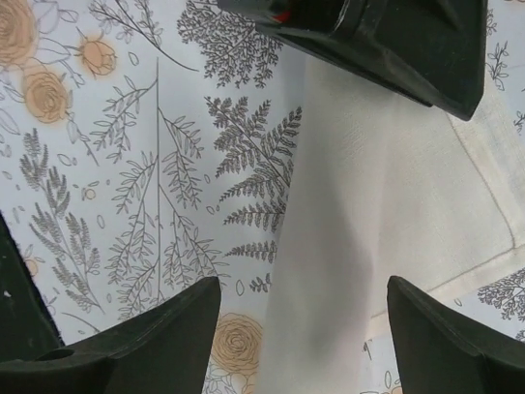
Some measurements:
**Question:** Determine if the end effector, advanced 80 millimeters along its pointing direction, would still be short of the cream-white napkin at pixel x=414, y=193. (yes/no)
**Answer:** no

**Question:** Compute the lateral displacement of the cream-white napkin from the center of the fingertips. [mm] Tell me briefly.
**Answer:** Probably 55 millimeters to the right.

